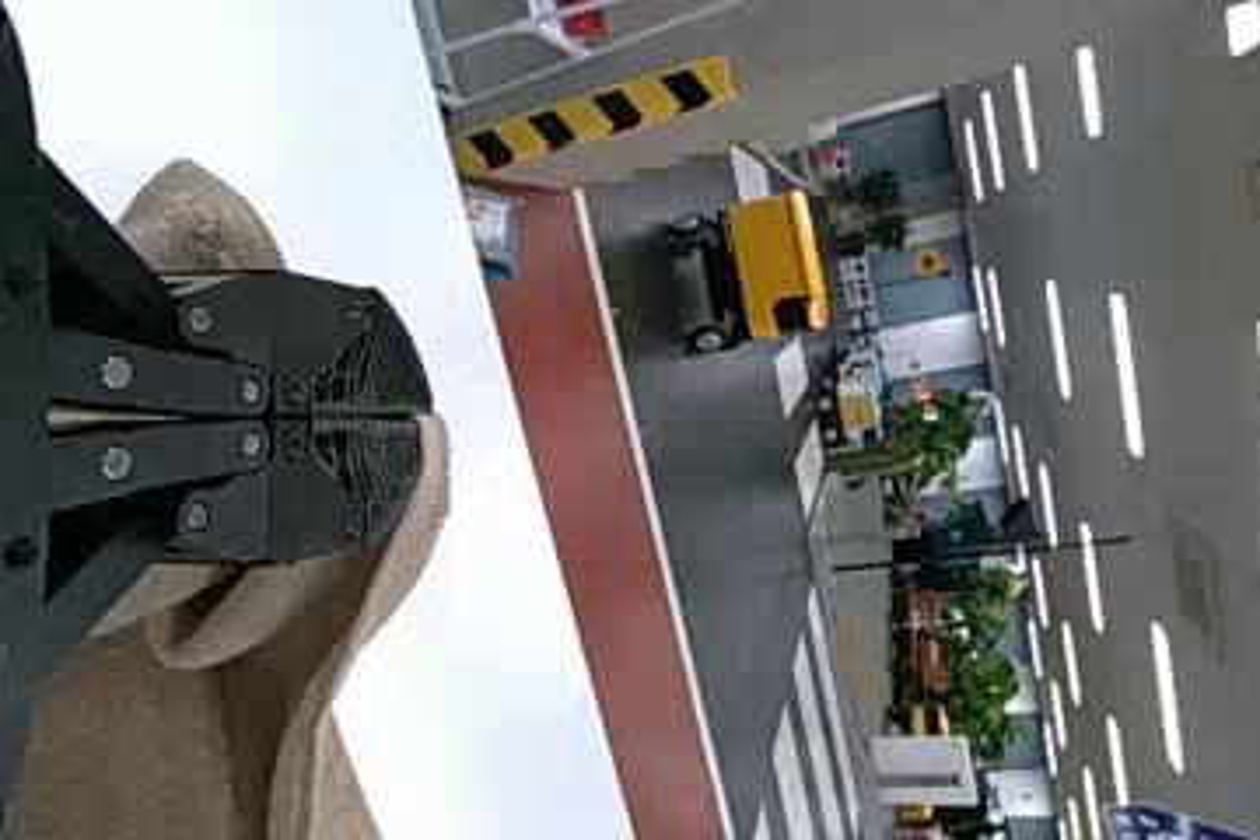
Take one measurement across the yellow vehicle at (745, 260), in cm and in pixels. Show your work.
Real span ≈ 69.3 cm
Opposite edges: (734, 208), (763, 338)
Span in the image = √((763 − 734)² + (338 − 208)²) = 133 px
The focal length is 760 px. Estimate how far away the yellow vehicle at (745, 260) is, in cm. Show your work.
Distance = focal length × real span / span in the image = 760 × 69.3 / 133 = 396.0 cm
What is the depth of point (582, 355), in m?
2.77
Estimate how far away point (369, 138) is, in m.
0.47
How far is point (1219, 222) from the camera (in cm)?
374.2
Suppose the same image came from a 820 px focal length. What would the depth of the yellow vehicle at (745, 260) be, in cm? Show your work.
Distance = focal length × real span / span in the image = 820 × 69.3 / 133 = 427.3 cm
